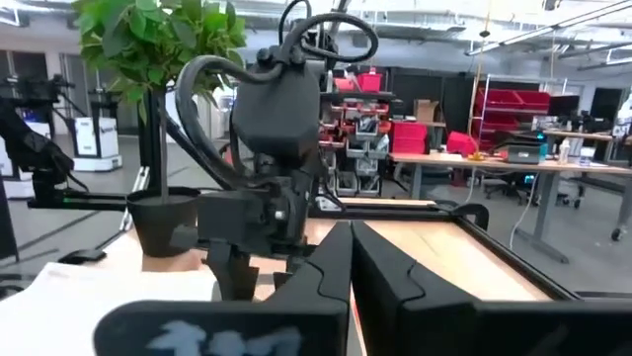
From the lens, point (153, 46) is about 40 cm away.
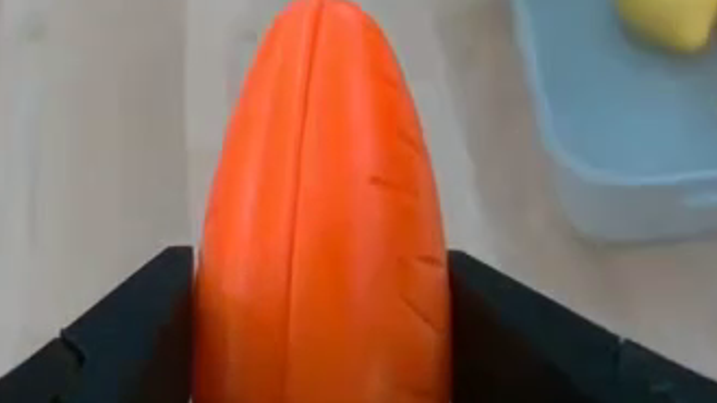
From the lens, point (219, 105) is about 37 cm away.
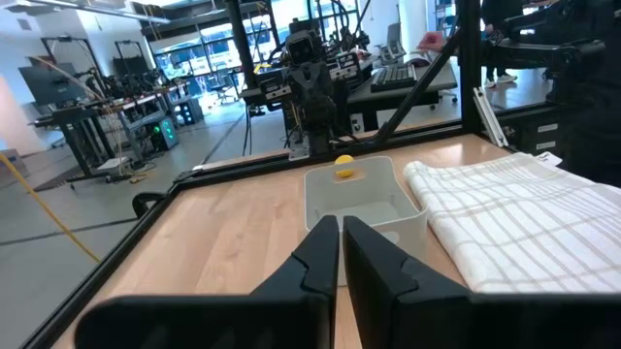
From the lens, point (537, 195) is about 42 cm away.
